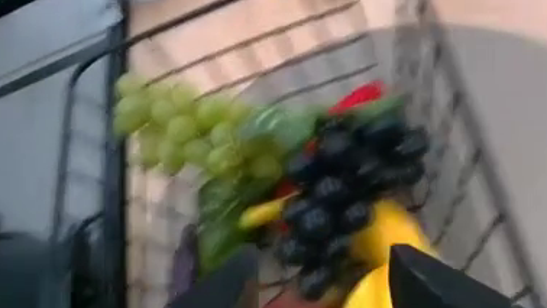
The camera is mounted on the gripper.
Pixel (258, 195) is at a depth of 28.6 cm.
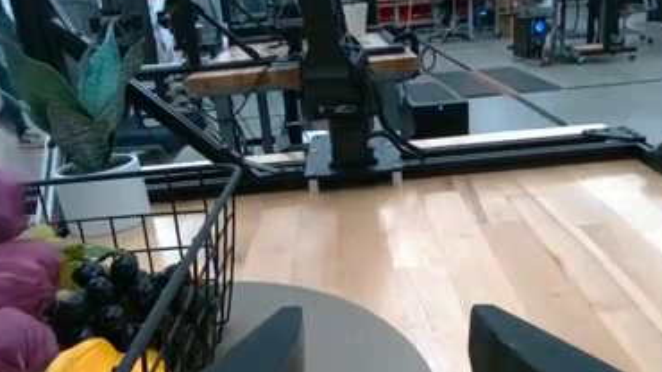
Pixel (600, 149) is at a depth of 77.0 cm.
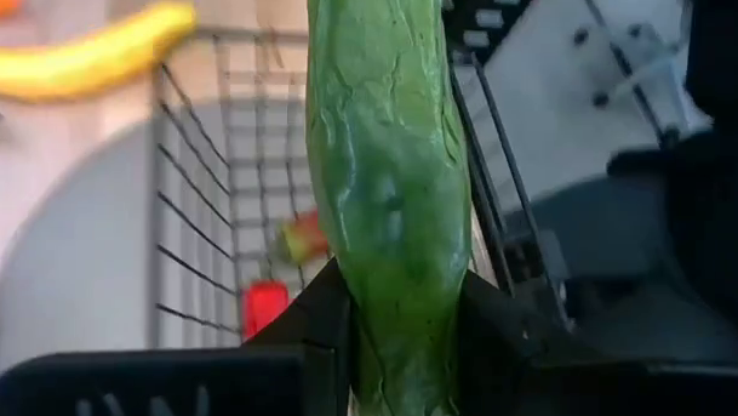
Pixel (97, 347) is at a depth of 25.3 cm.
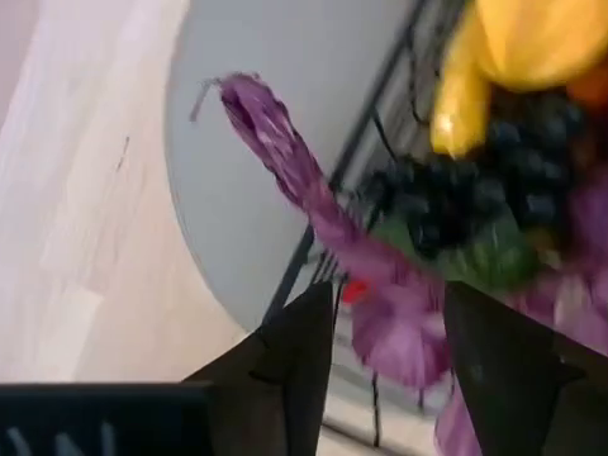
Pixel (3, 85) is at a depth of 27.0 cm.
